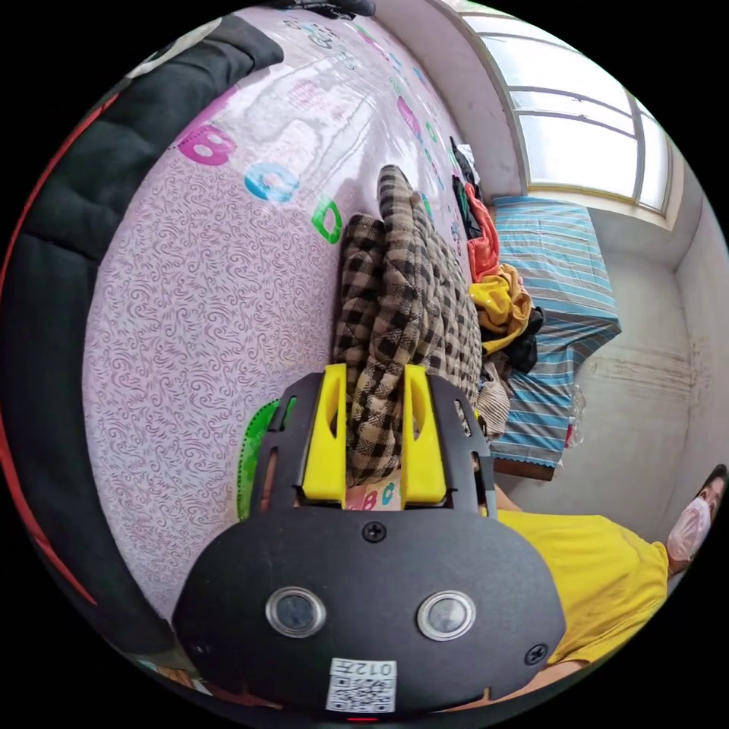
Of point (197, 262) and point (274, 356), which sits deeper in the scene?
point (274, 356)
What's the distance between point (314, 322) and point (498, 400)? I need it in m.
0.762 m
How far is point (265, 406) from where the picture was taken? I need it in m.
0.125 m
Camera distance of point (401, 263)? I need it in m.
0.129 m
